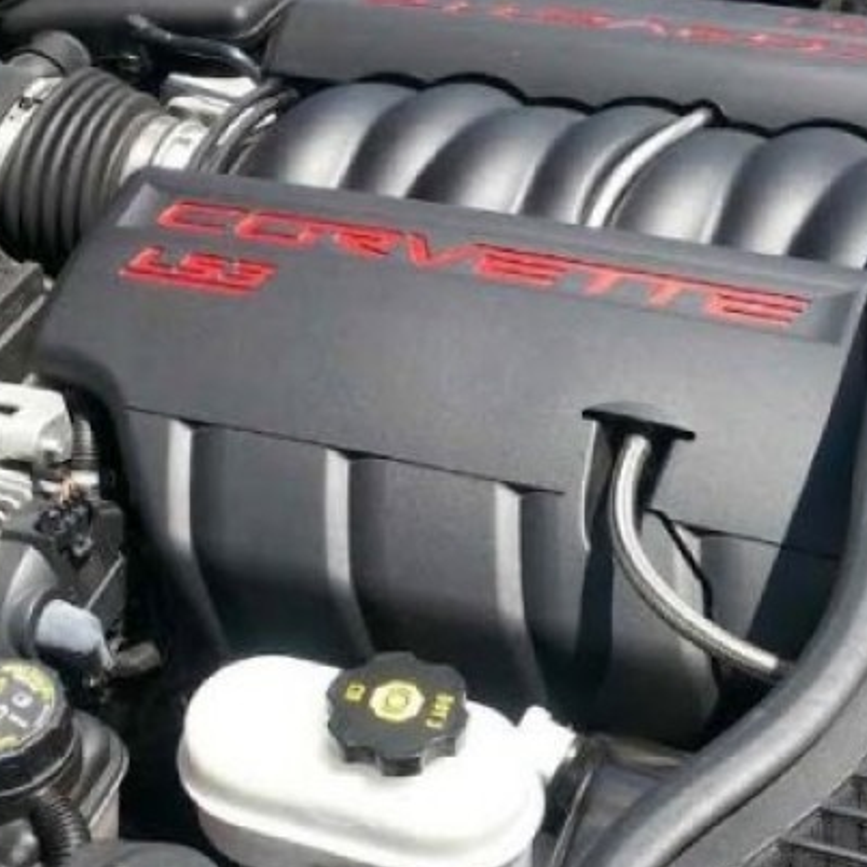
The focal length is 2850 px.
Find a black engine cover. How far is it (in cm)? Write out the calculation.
Position in the image: (460, 430)
Opposite edges: (44, 346), (846, 510)
Apparent span = √((846 − 44)² + (510 − 346)²) = 819 px
Physical span ≈ 42.2 cm
Distance from the camera = focal length × physical span / apparent span = 2850 × 42.2 / 819 = 146.8 cm
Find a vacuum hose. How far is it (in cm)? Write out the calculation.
Position in the image: (654, 576)
Opposite edges: (615, 456), (768, 680)
Apparent span = √((768 − 615)² + (680 − 456)²) = 271 px
Physical span ≈ 12.9 cm
Distance from the camera = focal length × physical span / apparent span = 2850 × 12.9 / 271 = 135.7 cm
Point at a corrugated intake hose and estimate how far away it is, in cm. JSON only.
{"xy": [65, 162], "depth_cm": 170.9}
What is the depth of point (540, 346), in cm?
146.5
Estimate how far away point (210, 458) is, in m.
1.501
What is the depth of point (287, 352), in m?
1.500
